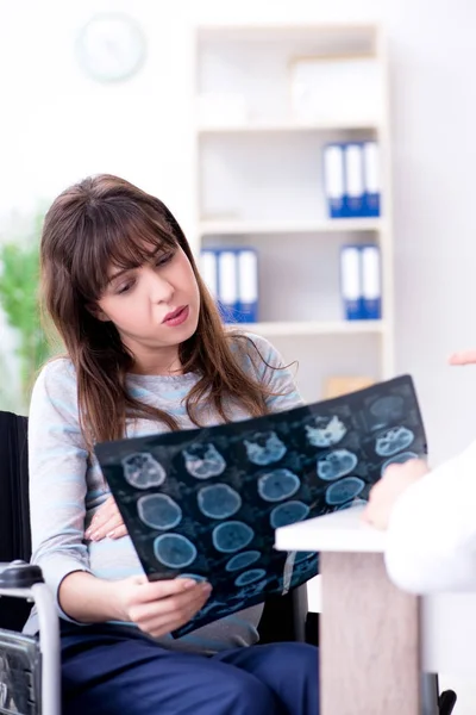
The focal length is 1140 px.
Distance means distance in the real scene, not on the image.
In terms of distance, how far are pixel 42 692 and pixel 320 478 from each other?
0.40m

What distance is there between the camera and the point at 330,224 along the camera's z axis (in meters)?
4.21

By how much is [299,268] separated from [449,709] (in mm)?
2827

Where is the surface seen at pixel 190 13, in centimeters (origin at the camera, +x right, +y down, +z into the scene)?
(-18, -134, 446)

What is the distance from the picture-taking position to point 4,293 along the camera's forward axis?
14.6ft

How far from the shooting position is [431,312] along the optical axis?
4.47m

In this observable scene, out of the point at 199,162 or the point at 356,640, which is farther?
the point at 199,162

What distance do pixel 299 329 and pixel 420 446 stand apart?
3.11 meters

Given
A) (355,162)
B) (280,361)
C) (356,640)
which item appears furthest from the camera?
(355,162)

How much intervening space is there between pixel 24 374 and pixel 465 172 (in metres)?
1.88

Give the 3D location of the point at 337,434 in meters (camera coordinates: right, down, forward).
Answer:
(0.10, 0.07, 1.09)

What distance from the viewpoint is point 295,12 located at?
447 cm

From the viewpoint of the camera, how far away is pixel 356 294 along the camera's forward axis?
13.8 ft

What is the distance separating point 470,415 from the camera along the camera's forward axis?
4422 millimetres

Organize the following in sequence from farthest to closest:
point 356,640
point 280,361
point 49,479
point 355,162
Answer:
point 355,162 > point 280,361 > point 49,479 > point 356,640

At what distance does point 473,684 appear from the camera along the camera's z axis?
10.6 ft

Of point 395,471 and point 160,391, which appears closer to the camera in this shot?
point 395,471

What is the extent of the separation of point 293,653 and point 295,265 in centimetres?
317

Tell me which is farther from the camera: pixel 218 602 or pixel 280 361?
pixel 280 361

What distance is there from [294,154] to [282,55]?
39cm

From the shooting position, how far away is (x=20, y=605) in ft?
5.33

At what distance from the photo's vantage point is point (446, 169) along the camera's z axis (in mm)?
4441

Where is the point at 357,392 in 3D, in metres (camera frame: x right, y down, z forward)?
(0.11, 0.03, 1.08)
